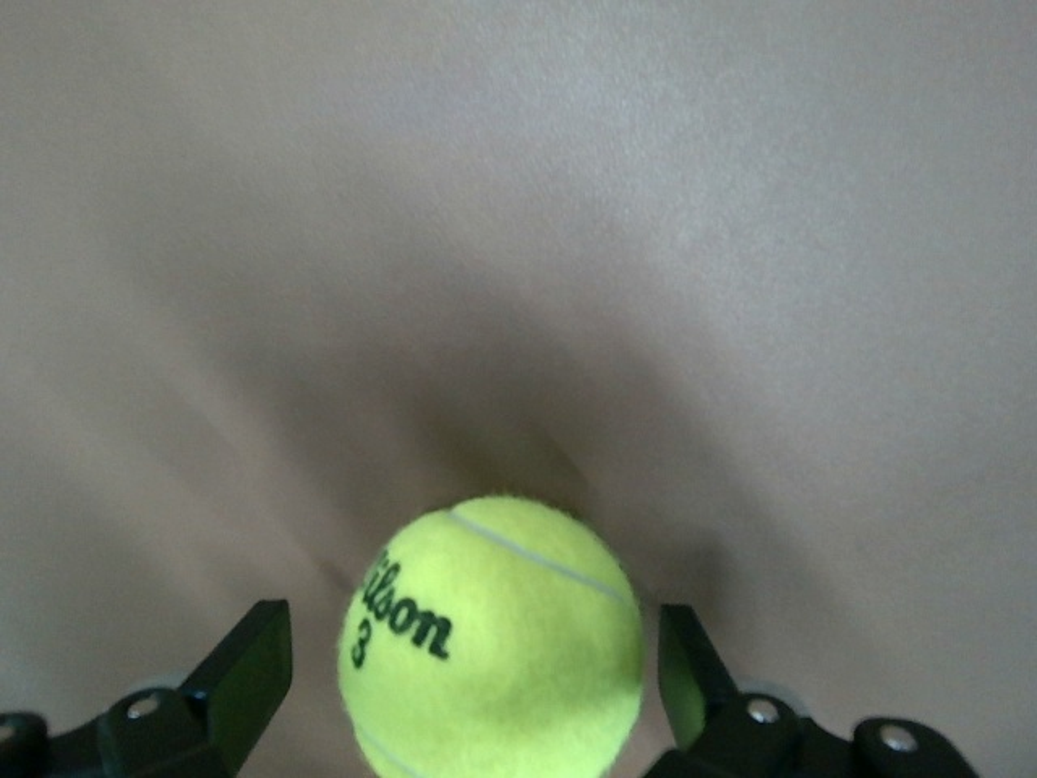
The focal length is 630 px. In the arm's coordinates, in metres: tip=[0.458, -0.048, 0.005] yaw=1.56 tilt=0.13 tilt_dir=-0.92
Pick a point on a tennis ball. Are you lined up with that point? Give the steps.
Tennis ball: at (495, 641)
Where the gripper would land: (481, 619)
Gap right in the image ≈ 0.010 m
Gap up in the image ≈ 0.020 m (as if seen from straight overhead; perspective puts the point's pixel below the landing spot)
Image right, in the arm's axes = (cos(yaw), sin(yaw)) = (cos(1.56), sin(1.56)) = (0.011, 1.000)
Image up, in the arm's axes = (-sin(yaw), cos(yaw)) = (-1.000, 0.011)
Move = gap right · image right + gap up · image up = 0.010 · (0.011, 1.000) + 0.020 · (-1.000, 0.011) = (-0.020, 0.010) m
Target = tip + move = (0.458, -0.048) + (-0.020, 0.010) = (0.438, -0.038) m
Length of the move = √((-0.020)² + 0.010²) = 0.022 m
Lined up (within 0.02 m)? 0.022 ≥ 0.02, so no
